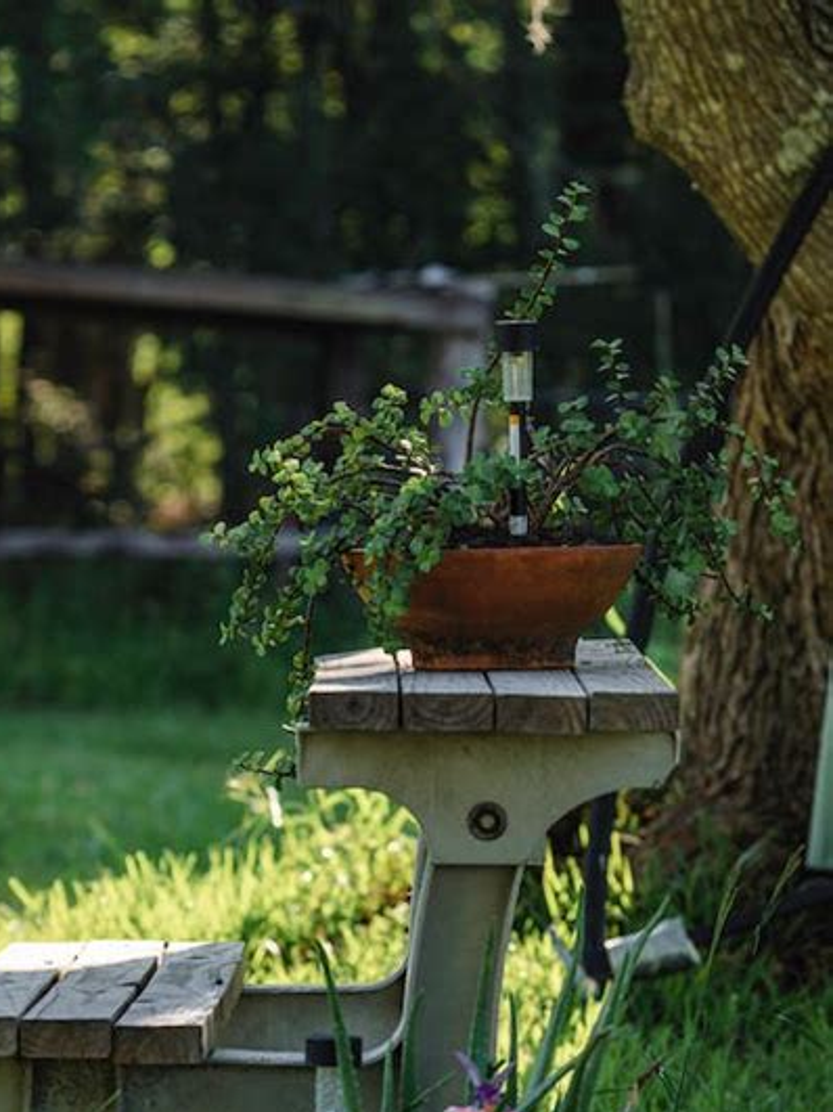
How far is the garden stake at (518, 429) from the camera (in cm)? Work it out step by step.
Opposite edges: (516, 320), (516, 540)
Real size ~ 29.6 cm
Size in the image = 540 - 320 = 220 px
Focal length ~ 4590 px
Distance from the camera = focal length * real size / size in the image = 4590 * 29.6 / 220 = 617.6 cm
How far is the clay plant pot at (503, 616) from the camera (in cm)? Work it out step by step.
Opposite edges: (402, 610), (614, 605)
Real size ~ 27.8 cm
Size in the image = sqrt((614 - 402)**2 + (610 - 605)**2) = 212 px
Distance from the camera = focal length * real size / size in the image = 4590 * 27.8 / 212 = 601.9 cm
